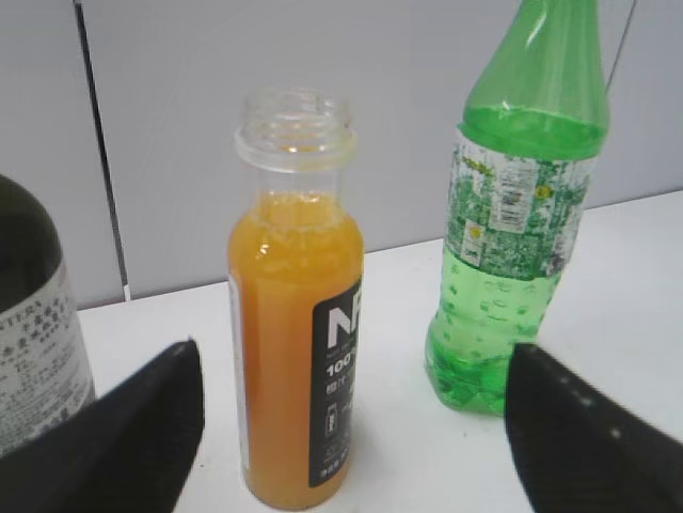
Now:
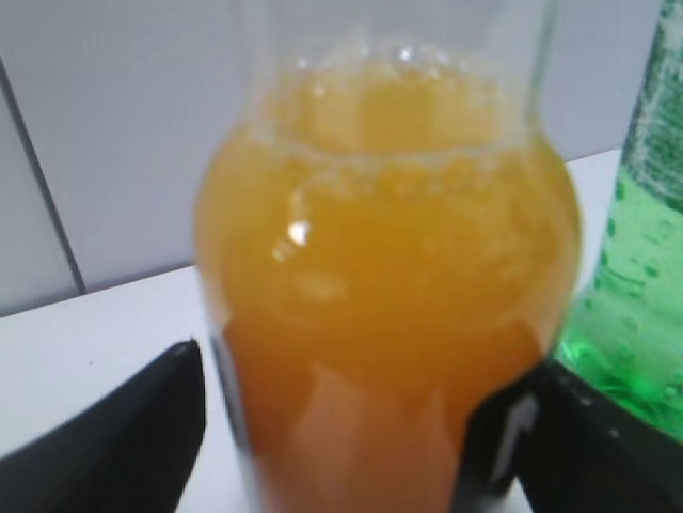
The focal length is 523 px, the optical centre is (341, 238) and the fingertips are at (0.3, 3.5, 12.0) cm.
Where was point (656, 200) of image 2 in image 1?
[452, 254]
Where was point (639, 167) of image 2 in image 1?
[446, 239]
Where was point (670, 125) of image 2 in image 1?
[453, 218]
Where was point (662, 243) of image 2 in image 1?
[455, 275]
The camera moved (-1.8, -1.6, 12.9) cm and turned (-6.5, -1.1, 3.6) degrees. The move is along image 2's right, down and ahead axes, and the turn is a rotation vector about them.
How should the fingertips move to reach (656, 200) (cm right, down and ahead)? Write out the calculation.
Match in image 1: (452, 254)
Lens distortion: small
With the camera's turn undone = (452, 254) rotated by (6.5, 1.1, -3.6) degrees = (462, 187)
Parallax in x = 462 - 656 = -194 px
Pixels from centre = 462 - 341 = 121 px
Depth = (focal length * move right - pixels from centre * move ahead) / parallax = (523 * (-1.8) - 121 * 12.9) / (-194) = (-941.4 - 1560.9) / (-194) = -2502.3 / (-194) = 12.9 cm
Right of the camera = (x - centre x) * depth / focal length = (656 - 341) * 12.9 / 523 = 7.8 cm
Down from the camera = (y - centre y) * depth / focal length = (200 - 238) * 12.9 / 523 = -0.9 cm
From the fingertips = (right, down, depth) - fingertips = (7.8, -0.9, 12.9) - (0.3, 3.5, 12.0) = (7.5, -4.4, 0.9) cm
Between the fingers? no
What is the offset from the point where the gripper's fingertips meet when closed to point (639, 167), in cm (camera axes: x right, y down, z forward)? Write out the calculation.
Match in image 1: (446, 239)
Lens distortion: small
With the camera's turn undone = (446, 239) rotated by (6.5, 1.1, -3.6) degrees = (455, 172)
Parallax in x = 455 - 639 = -184 px
Pixels from centre = 455 - 341 = 114 px
Depth = (focal length * move right - pixels from centre * move ahead) / parallax = (523 * (-1.8) - 114 * 12.9) / (-184) = (-941.4 - 1470.6) / (-184) = -2412 / (-184) = 13.1 cm
Right of the camera = (x - centre x) * depth / focal length = (639 - 341) * 13.1 / 523 = 7.5 cm
Down from the camera = (y - centre y) * depth / focal length = (167 - 238) * 13.1 / 523 = -1.8 cm
From the fingertips = (right, down, depth) - fingertips = (7.5, -1.8, 13.1) - (0.3, 3.5, 12.0) = (7.2, -5.3, 1.1) cm
Between the fingers? no
